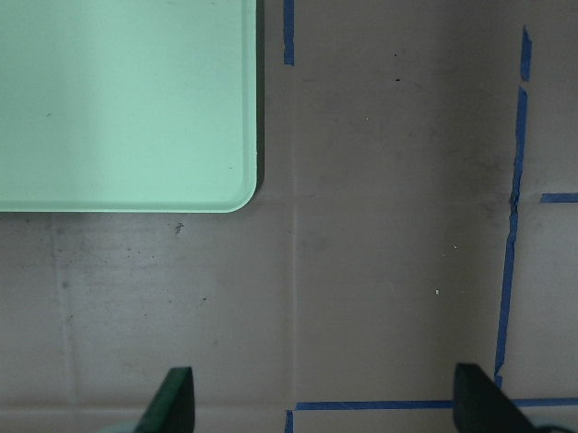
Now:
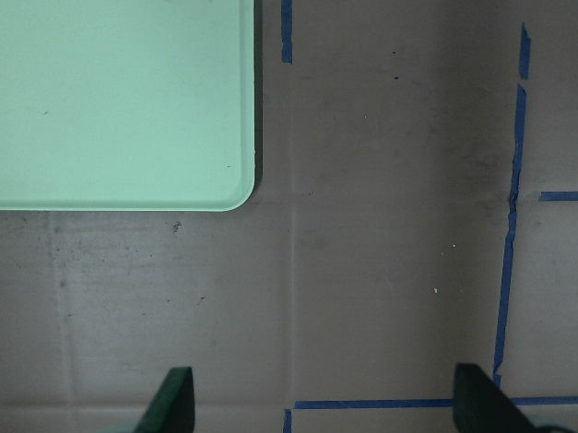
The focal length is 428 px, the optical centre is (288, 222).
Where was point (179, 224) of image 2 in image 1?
[181, 225]
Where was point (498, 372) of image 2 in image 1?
[499, 373]
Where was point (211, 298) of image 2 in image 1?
[213, 299]
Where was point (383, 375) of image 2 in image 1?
[385, 376]
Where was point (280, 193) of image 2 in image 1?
[282, 195]
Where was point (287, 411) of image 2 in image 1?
[288, 412]
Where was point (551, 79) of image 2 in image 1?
[552, 81]
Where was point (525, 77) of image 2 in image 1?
[526, 79]
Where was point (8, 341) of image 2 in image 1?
[10, 342]
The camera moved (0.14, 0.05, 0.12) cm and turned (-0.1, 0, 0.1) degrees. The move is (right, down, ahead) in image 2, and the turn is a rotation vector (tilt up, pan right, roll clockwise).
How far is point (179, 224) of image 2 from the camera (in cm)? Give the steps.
Match in image 1: (181, 225)
Lens distortion: small
Corrected for the turn = (181, 225) rotated by (0.1, 0, -0.1) degrees = (181, 224)
Disparity in x = 181 − 179 = 2 px, too small to triangulate
Estimated depth ≈ 44.8 cm
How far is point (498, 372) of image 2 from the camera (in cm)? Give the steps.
Match in image 1: (499, 373)
Lens distortion: small
Corrected for the turn = (499, 373) rotated by (0.1, 0, -0.1) degrees = (499, 372)
Disparity in x = 499 − 498 = 1 px, too small to triangulate
Estimated depth ≈ 48.9 cm
